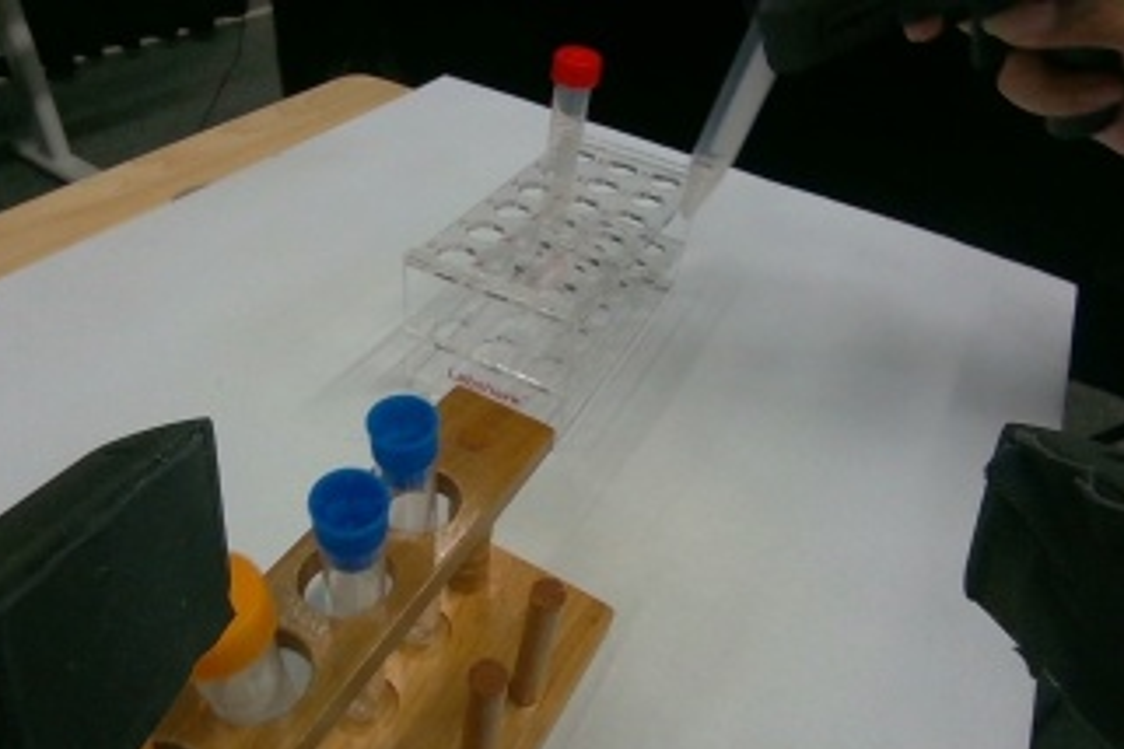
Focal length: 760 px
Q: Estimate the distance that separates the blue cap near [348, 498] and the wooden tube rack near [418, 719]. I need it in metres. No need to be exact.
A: 0.11
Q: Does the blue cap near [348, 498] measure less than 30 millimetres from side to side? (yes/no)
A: yes
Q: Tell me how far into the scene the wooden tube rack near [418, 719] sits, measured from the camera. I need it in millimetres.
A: 231
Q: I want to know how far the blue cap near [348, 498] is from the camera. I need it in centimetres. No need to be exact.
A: 16
